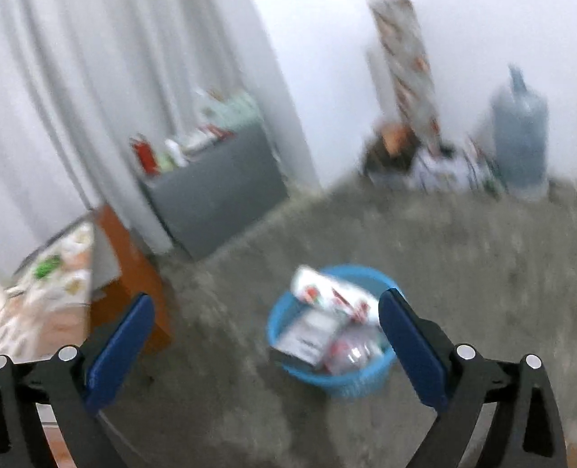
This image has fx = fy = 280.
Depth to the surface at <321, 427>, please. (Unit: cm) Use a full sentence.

The range from the camera to the surface at <321, 427> is 49 cm.

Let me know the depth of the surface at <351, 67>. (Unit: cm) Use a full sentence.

In camera coordinates, the surface at <351, 67> has a depth of 121 cm.

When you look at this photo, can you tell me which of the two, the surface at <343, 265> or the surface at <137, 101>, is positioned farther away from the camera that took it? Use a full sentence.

Between the surface at <137, 101> and the surface at <343, 265>, the one that lies farther from the camera is the surface at <137, 101>.

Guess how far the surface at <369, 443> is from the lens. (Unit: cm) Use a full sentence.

The camera sees the surface at <369, 443> at a depth of 43 cm.

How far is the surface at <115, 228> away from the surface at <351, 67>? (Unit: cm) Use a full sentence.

In the real scene, the surface at <115, 228> and the surface at <351, 67> are separated by 131 cm, point to point.

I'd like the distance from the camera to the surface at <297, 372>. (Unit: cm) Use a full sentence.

The depth of the surface at <297, 372> is 41 cm.

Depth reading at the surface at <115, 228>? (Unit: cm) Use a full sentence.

From the lens, the surface at <115, 228> is about 86 cm away.

